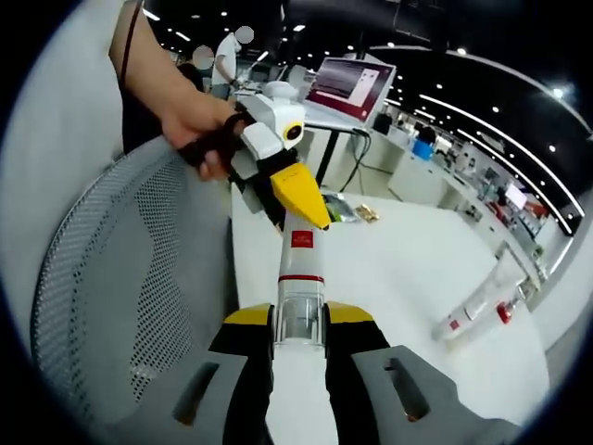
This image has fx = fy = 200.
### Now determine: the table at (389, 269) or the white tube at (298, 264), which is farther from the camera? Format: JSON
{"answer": "table"}

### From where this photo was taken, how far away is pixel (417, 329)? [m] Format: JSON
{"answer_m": 0.250}

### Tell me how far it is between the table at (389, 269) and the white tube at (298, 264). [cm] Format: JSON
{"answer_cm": 31.2}

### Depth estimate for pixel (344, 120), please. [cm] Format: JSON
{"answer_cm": 51.6}

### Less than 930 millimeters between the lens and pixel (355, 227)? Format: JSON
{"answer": true}

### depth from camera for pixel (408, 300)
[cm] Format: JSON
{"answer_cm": 29.8}

